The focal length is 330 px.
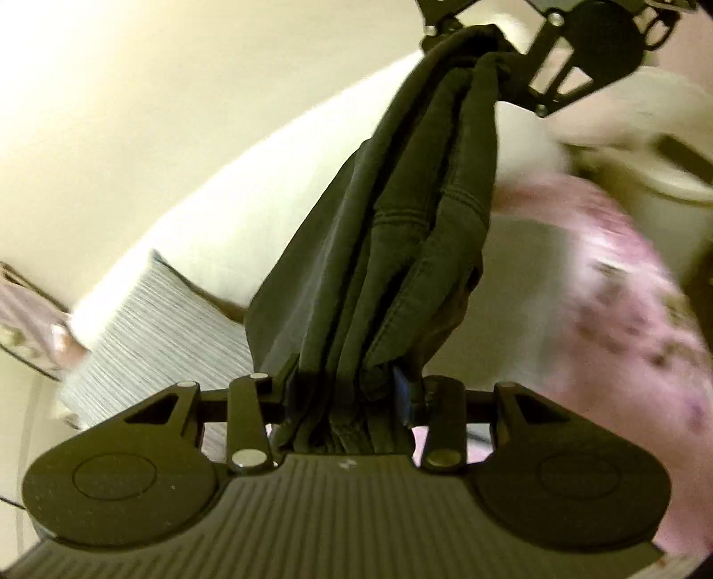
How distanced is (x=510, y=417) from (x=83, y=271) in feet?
3.21

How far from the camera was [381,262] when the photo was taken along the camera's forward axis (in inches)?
4.48

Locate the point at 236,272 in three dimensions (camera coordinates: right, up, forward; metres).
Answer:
(-0.197, 0.040, 0.542)

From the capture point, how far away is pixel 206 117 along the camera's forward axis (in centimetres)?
50.2

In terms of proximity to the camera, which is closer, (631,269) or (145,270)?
(631,269)

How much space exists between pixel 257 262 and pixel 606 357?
557 mm

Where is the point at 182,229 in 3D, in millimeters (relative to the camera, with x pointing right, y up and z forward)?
(-307, 119, 538)

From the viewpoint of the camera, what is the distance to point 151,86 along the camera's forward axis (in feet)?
1.41

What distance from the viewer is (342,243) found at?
12.1cm

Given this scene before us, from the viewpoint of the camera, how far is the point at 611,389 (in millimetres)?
355

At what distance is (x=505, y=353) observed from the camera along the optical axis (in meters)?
0.41

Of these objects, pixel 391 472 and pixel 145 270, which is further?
pixel 145 270

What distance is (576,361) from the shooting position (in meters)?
0.41

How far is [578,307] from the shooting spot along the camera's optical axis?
1.432 feet

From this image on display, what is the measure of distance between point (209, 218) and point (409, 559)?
56.2 centimetres

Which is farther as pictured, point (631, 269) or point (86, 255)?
point (86, 255)

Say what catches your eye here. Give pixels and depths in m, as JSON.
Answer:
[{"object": "grey ribbed cushion", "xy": [147, 329], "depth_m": 0.486}, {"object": "blurred pink floral-patterned cloth", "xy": [624, 311], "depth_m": 0.387}, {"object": "dark charcoal fabric pants", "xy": [401, 249], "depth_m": 0.112}]

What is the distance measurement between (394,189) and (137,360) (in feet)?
1.72
